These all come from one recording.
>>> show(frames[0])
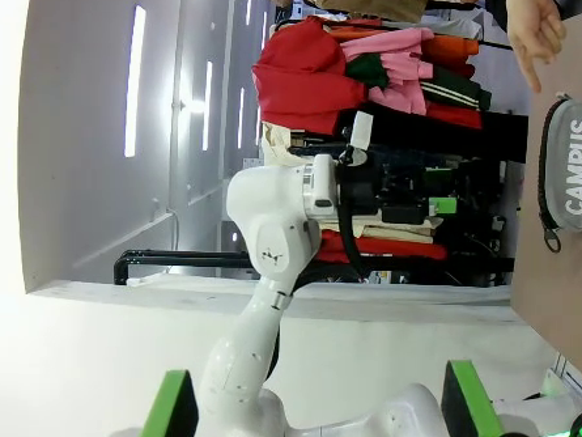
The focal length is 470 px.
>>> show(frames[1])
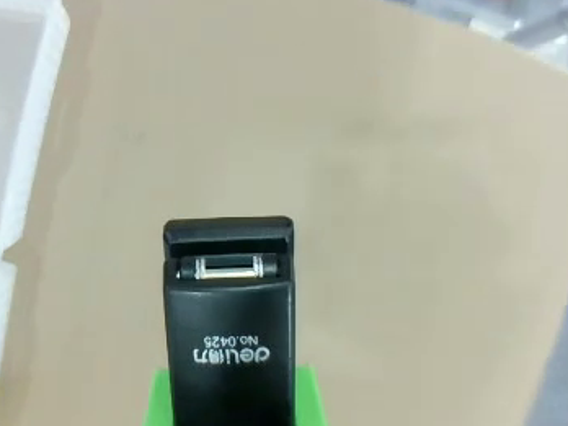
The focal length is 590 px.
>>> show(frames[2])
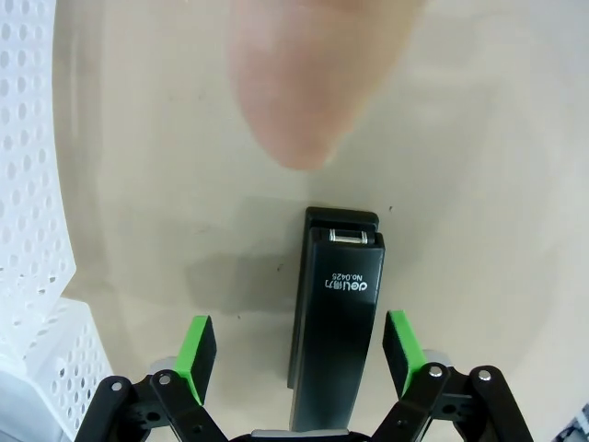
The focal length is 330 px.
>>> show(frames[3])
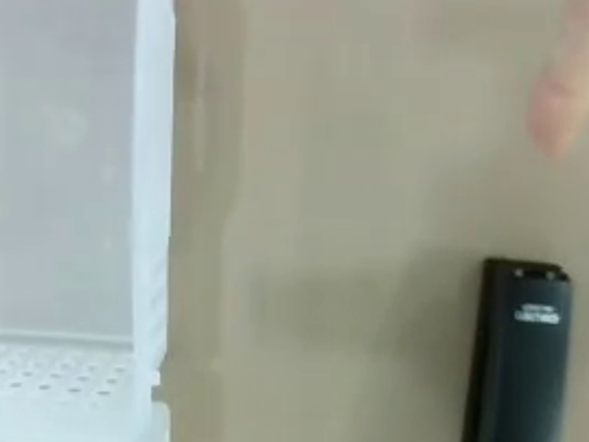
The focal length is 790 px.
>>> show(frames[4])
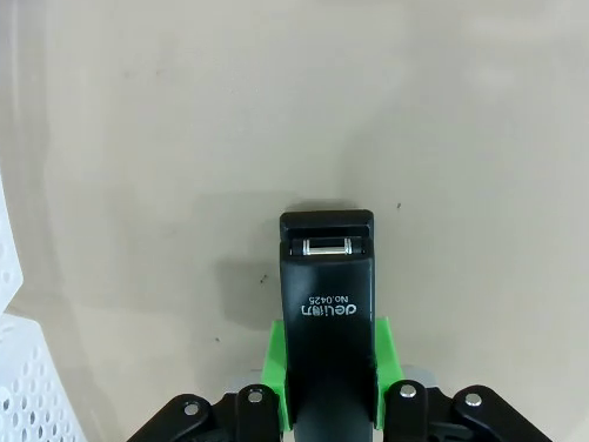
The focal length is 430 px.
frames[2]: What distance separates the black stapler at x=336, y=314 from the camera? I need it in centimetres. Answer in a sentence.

That's 12 centimeters.

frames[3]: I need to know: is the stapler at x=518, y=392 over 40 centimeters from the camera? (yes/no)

no

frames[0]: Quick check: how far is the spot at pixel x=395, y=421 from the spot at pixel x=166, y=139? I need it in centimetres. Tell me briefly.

340 centimeters or so.

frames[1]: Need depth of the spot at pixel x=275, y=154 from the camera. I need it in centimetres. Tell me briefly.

Looks like 48 centimeters.

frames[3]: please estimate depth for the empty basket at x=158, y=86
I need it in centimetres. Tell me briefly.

Depth: 25 centimeters.

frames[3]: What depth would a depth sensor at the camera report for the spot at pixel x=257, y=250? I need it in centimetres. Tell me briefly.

Roughly 32 centimeters.

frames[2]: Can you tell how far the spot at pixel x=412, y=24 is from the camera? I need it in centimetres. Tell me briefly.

Looks like 11 centimeters.

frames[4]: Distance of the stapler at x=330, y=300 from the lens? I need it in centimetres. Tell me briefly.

Maybe 12 centimeters.

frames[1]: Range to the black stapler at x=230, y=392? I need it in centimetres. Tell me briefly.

13 centimeters from the camera.

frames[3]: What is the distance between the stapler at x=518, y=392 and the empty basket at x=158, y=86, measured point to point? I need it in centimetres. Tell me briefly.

Approximately 17 centimeters.

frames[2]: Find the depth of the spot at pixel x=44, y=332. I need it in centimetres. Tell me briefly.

About 13 centimeters from the camera.

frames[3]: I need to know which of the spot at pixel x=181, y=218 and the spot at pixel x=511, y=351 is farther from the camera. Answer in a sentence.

It's the spot at pixel x=181, y=218.

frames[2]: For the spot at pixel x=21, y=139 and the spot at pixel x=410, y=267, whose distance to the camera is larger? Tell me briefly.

Looks like the spot at pixel x=410, y=267.

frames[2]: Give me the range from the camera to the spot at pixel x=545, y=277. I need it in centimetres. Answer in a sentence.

It's 16 centimeters away.

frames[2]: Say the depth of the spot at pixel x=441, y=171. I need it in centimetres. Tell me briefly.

14 centimeters, roughly.

